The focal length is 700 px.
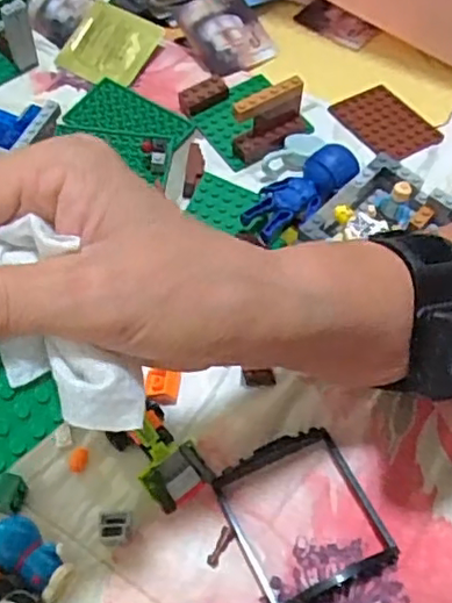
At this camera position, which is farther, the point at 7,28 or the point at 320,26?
the point at 320,26

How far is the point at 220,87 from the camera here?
18.65 inches

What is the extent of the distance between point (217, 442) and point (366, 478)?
0.075 m

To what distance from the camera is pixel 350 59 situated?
0.507m

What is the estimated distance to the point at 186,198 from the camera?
1.445 feet

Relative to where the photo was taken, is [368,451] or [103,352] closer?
[103,352]

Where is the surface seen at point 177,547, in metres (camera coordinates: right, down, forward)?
(-0.023, 0.115, 0.324)

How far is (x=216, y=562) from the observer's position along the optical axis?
32.0 cm

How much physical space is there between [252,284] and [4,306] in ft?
0.258

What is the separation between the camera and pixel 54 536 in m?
0.330

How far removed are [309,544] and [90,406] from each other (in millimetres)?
162

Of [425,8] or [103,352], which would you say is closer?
[103,352]

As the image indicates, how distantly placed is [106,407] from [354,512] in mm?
170

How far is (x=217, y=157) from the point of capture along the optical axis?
45.4 centimetres

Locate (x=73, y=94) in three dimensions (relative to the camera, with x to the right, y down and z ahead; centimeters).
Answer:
(-10.7, -14.5, 48.5)

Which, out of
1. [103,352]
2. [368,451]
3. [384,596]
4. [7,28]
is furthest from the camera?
[7,28]

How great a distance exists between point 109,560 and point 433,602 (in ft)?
0.487

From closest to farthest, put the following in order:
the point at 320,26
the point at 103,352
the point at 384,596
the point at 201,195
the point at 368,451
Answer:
the point at 103,352
the point at 384,596
the point at 368,451
the point at 201,195
the point at 320,26

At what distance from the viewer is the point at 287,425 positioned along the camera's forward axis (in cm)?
35.9

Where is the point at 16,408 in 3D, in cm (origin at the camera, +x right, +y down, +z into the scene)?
(-6.6, 3.4, 21.8)

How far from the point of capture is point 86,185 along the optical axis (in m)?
0.217

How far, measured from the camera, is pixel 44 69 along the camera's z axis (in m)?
0.506

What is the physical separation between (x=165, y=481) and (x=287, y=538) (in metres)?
0.064
